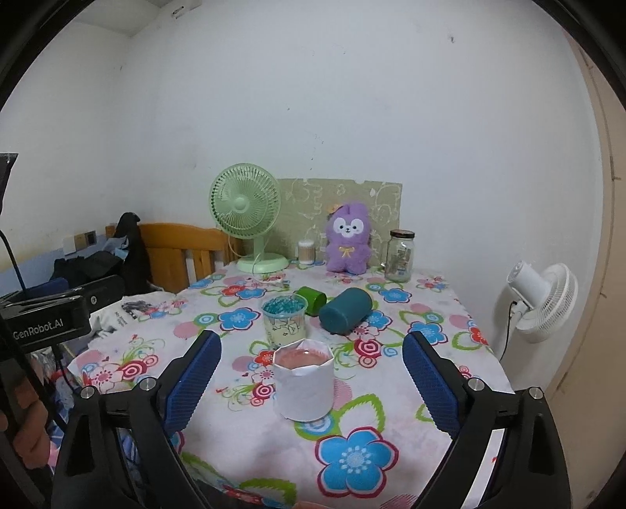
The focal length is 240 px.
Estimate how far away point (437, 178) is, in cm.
67.7
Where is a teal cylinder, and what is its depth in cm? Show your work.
Location: (351, 306)
Endpoints: (335, 297), (356, 324)
Apparent size = sqrt((356 - 335)^2 + (324 - 297)^2) = 34 px
Real size ≈ 6.1 cm
Distance = focal length * real size / apparent size = 240 * 6.1 / 34 = 43.1 cm
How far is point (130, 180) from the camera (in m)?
0.953
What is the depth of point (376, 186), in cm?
73.5
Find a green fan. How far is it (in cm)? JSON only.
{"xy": [244, 198], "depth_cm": 61.9}
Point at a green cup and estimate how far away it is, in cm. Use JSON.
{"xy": [316, 299], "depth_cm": 46.5}
